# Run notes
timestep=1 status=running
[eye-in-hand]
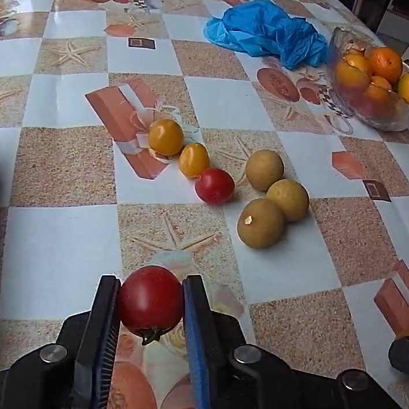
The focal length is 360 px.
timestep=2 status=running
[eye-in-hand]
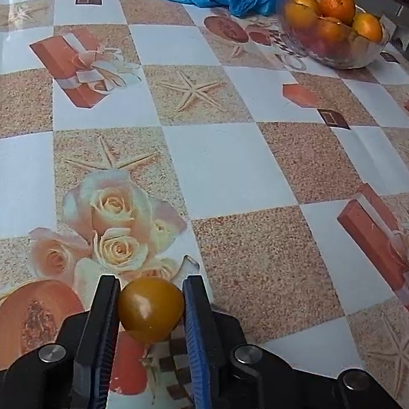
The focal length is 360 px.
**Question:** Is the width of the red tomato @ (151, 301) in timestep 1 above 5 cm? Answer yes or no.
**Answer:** No

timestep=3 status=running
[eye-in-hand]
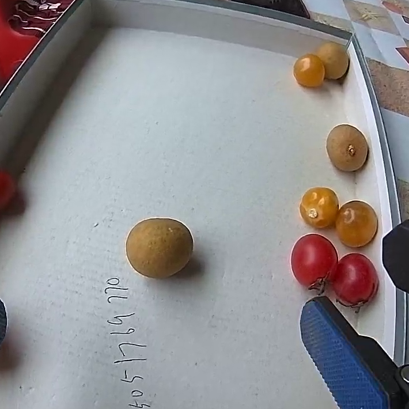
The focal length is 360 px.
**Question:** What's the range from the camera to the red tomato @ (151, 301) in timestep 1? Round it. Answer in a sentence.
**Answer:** The scene depth at the red tomato @ (151, 301) in timestep 1 is 11 cm.

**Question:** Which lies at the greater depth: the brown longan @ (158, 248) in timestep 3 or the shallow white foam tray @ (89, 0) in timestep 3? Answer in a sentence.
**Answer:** Seen from the camera, of the brown longan @ (158, 248) in timestep 3 and the shallow white foam tray @ (89, 0) in timestep 3 the further one is the shallow white foam tray.

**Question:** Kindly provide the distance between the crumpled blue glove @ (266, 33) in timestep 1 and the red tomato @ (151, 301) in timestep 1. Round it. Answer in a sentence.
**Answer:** The distance from the crumpled blue glove @ (266, 33) in timestep 1 to the red tomato @ (151, 301) in timestep 1 is 31 cm.

